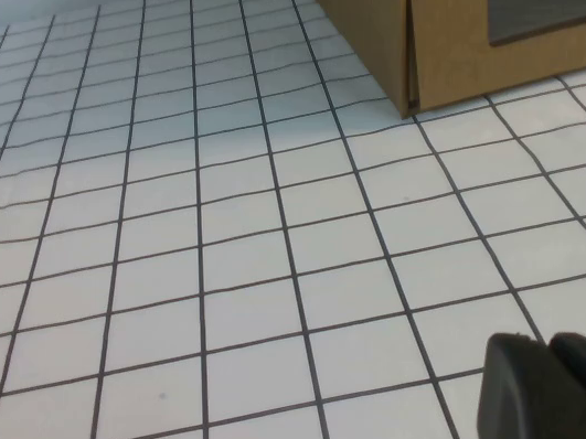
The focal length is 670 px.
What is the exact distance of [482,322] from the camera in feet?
0.944

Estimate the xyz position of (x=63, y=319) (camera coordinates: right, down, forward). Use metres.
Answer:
(-0.113, 0.049, 0.326)

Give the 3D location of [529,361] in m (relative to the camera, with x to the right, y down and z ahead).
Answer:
(0.036, 0.022, 0.104)

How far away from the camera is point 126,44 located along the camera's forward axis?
588mm

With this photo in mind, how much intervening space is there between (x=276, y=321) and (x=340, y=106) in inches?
7.59

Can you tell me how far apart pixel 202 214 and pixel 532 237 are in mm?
174

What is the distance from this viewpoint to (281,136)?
430 mm

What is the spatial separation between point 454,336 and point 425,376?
0.080 ft

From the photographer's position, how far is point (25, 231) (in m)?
0.389

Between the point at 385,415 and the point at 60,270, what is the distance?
0.636 feet

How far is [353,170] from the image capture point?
388 mm

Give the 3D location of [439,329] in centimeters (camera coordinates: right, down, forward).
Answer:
(6.3, 4.7, 28.8)

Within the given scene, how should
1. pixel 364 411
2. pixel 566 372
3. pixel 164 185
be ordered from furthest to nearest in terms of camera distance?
pixel 164 185
pixel 364 411
pixel 566 372

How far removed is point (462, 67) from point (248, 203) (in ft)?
0.496

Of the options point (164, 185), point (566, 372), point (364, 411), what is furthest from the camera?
point (164, 185)

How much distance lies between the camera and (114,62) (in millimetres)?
562

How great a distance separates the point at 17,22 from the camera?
67.5 cm

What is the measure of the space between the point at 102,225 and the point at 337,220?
13.6 centimetres

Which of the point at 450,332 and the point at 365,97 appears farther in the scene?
the point at 365,97

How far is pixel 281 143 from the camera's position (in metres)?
0.423

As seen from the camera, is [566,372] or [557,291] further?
[557,291]

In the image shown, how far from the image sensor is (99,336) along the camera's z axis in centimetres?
31.3
